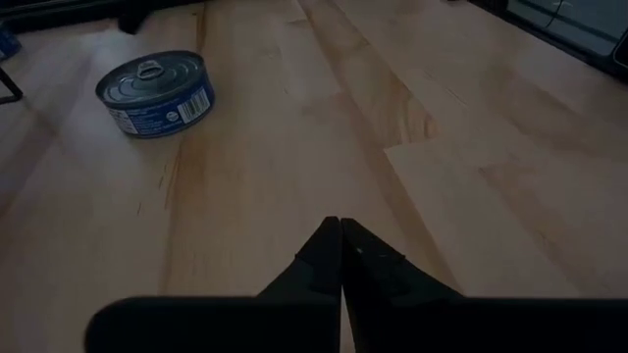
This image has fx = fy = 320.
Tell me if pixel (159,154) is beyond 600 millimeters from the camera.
no
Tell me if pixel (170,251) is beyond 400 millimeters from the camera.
no
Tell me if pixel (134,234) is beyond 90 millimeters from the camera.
yes
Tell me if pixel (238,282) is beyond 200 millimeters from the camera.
no
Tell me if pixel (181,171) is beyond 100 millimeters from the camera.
yes
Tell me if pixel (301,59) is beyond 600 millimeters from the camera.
no
